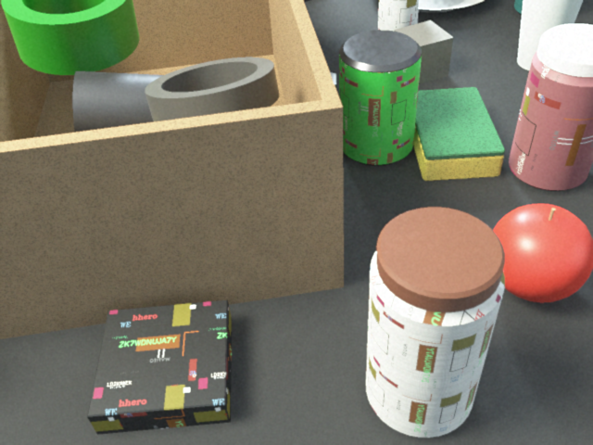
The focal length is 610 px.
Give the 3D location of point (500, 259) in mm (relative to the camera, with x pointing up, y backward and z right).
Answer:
(-19, -310, 104)

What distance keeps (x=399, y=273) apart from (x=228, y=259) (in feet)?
0.571

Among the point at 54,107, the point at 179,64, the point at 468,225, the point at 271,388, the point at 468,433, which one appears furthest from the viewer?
the point at 179,64

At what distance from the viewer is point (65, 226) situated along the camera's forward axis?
15.89 inches

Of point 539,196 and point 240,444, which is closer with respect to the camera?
point 240,444

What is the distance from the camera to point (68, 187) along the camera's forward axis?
382 millimetres

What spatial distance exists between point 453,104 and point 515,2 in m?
0.295

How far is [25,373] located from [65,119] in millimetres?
336

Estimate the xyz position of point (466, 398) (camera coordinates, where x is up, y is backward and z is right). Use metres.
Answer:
(-0.107, -0.368, 0.103)

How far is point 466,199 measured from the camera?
1.820 feet

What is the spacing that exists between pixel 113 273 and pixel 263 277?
11.1cm

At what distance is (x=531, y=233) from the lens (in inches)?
16.91

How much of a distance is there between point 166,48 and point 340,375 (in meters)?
0.485

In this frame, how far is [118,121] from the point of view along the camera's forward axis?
20.04 inches

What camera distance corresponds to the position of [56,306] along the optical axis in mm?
455

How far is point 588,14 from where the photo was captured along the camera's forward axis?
31.54 inches

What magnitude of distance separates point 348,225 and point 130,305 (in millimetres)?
199

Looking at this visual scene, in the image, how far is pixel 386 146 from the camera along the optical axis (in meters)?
0.577

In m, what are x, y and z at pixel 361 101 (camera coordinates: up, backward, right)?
(0.109, -0.548, 0.059)

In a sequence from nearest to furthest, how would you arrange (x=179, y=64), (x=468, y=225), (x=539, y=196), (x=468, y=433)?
1. (x=468, y=225)
2. (x=468, y=433)
3. (x=539, y=196)
4. (x=179, y=64)

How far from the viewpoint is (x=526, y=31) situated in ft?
2.240

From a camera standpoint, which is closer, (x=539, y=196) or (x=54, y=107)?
(x=539, y=196)

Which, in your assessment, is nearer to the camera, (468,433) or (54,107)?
(468,433)
